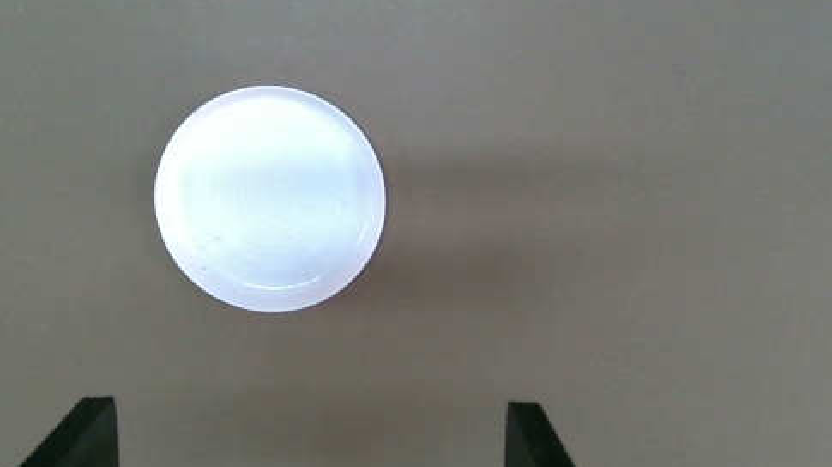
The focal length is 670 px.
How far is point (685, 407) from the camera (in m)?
0.579
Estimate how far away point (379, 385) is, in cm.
57.7
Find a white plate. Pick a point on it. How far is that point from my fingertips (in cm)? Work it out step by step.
Where the fingertips would meet: pixel (317, 418), depth ≈ 16.4 cm
White plate: pixel (271, 194), depth ≈ 54.7 cm
Forward = object depth − fingertip depth = 54.7 − 16.4 = 38.3 cm
Right of the fingertips ≈ -6.2 cm
Down from the fingertips ≈ -4.4 cm
Straight-line distance = √(forward² + right² + down²) = √(38.3² + (-6.2)² + (-4.4)²) = 39.0 cm
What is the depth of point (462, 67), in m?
0.533
